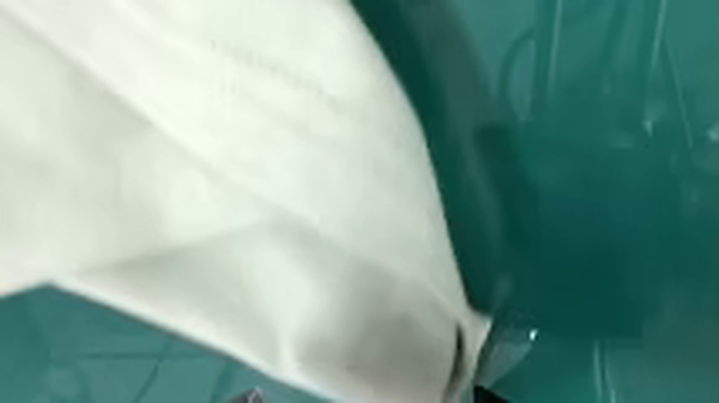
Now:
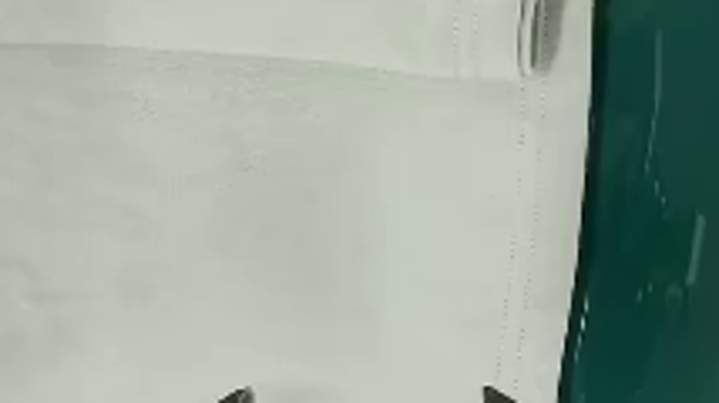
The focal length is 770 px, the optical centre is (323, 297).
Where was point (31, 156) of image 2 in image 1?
out of view
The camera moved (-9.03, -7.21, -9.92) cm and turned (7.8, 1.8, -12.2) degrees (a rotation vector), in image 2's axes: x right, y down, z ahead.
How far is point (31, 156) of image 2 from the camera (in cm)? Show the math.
Match in image 1: out of view, so can't triangulate
Estimated depth ≈ 30.1 cm
